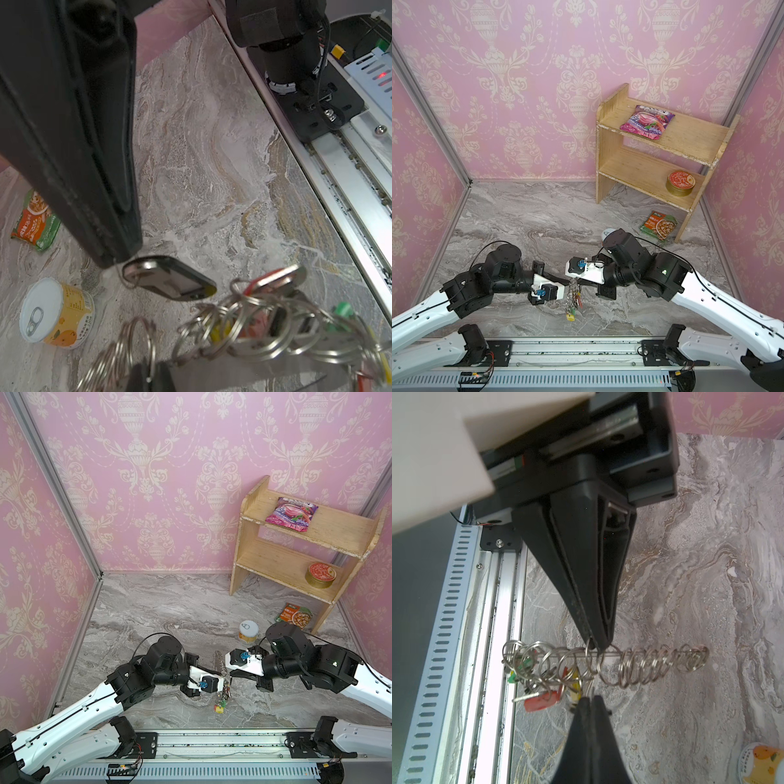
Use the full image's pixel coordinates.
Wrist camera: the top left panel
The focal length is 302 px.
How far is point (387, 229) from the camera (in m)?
0.269
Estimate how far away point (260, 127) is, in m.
0.391
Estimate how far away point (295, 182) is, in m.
0.334
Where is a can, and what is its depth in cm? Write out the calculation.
Pixel: (56, 314)
Edge pixels: (21, 306), (94, 321)
Apparent size = sqrt((94 - 21)^2 + (321 - 306)^2) = 75 px
Physical size: about 9.7 cm
Distance = focal length * physical size / apparent size = 302 * 9.7 / 75 = 39.1 cm
